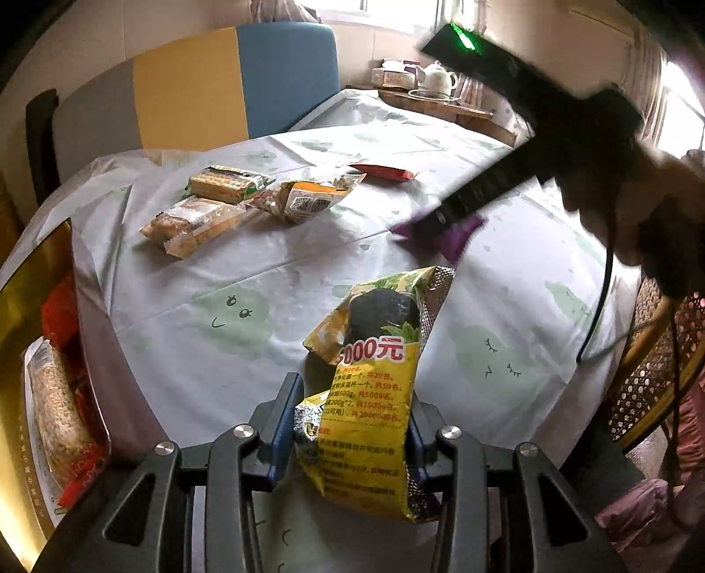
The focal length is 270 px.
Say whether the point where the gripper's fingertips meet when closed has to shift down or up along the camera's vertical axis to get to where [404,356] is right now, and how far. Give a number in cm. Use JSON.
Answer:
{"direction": "up", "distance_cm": 1.8}

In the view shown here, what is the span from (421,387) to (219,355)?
0.362 feet

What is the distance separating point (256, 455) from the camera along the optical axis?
70 millimetres

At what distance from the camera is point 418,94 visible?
0.850m

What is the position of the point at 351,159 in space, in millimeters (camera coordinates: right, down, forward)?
(7, -203, 333)

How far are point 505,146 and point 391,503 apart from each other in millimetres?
757

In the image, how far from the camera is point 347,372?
96 mm

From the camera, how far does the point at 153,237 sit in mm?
190

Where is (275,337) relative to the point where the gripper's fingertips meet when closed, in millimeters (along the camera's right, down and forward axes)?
(-40, -18, 17)

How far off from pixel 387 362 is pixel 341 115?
3.176ft

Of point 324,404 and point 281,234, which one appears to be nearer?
point 324,404

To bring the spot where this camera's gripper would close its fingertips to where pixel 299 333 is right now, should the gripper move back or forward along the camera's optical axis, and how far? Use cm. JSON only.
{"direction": "forward", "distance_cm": 2.0}

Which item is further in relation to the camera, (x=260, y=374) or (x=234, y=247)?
(x=234, y=247)

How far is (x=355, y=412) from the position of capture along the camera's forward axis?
8.5 centimetres

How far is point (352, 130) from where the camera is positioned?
43.1 centimetres

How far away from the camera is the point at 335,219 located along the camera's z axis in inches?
9.07

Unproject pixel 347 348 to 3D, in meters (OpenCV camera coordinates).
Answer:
(0.001, 0.016, 0.103)

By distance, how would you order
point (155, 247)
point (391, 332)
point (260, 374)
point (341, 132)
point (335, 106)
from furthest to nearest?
point (335, 106)
point (341, 132)
point (155, 247)
point (260, 374)
point (391, 332)

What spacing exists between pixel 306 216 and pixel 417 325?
0.159 meters

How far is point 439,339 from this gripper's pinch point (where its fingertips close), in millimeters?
62

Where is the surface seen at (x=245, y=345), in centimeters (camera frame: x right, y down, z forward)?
(-5.6, 2.1, 14.1)

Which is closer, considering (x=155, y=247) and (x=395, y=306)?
(x=395, y=306)

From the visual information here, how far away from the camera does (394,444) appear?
0.075 m

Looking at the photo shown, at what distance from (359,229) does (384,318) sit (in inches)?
5.53

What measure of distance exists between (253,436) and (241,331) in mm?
85

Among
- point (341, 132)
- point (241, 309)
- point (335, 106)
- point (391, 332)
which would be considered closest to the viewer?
point (391, 332)

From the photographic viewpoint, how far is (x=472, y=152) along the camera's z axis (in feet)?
1.376
